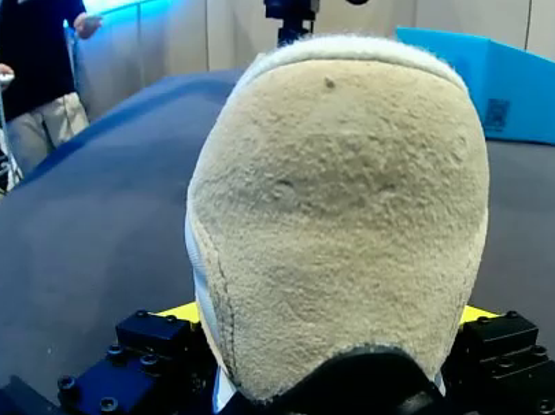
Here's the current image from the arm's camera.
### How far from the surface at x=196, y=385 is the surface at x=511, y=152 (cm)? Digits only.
40.9

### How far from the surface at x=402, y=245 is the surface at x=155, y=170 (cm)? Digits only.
27.3

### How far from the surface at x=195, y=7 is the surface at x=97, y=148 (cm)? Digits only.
174.9

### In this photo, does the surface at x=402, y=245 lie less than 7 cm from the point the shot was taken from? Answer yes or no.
yes

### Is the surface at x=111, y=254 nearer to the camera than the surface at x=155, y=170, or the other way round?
surface at x=111, y=254

